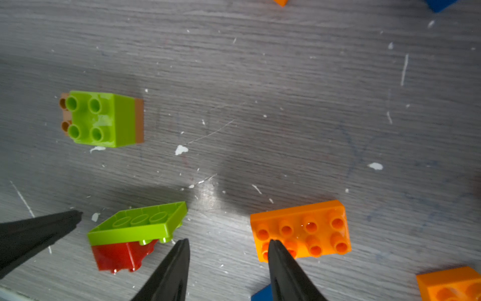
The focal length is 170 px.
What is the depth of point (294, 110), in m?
0.112
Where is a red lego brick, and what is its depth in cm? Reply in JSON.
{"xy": [116, 256], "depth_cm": 11.4}
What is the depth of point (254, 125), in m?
0.118
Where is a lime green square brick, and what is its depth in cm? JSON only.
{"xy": [142, 225], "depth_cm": 11.1}
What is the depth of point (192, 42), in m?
0.116
